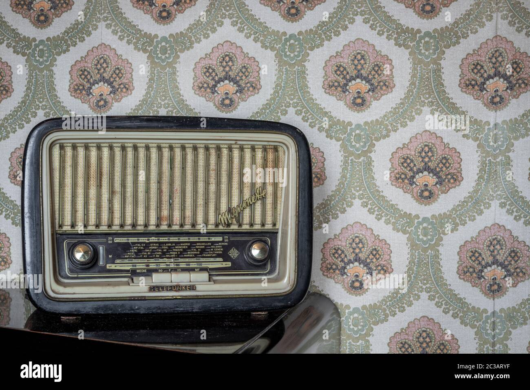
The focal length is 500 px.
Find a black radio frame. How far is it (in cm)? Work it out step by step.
Position in the image: (178, 303)
Opposite edges: (21, 222), (312, 222)
Span in pixels = 312 - 21 = 291 px
Real span ~ 33.8 cm
Depth = focal length * real span / span in pixels = 500 * 33.8 / 291 = 58.1 cm
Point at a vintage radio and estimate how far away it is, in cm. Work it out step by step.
Position in the image: (166, 214)
Opposite edges: (24, 214), (310, 216)
Span in pixels = sqrt((310 - 24)**2 + (216 - 214)**2) = 286 px
Real span ~ 33.7 cm
Depth = focal length * real span / span in pixels = 500 * 33.7 / 286 = 58.9 cm
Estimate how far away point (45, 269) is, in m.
0.568
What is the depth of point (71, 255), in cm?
57.9
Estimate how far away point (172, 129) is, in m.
0.588
